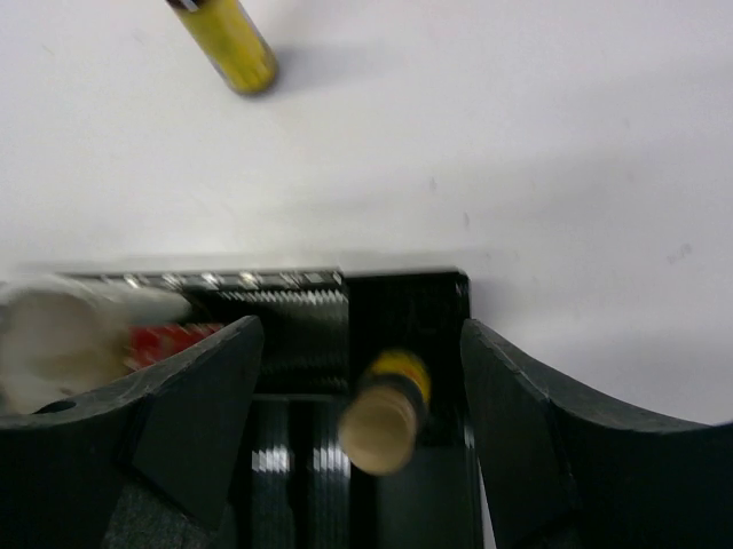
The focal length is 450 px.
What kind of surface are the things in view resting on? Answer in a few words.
a plain white surface
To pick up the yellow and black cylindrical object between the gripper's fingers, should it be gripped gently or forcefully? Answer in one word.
Gently
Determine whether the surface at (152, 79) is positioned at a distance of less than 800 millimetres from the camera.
yes
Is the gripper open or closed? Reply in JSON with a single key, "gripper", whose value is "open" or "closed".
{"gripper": "open"}
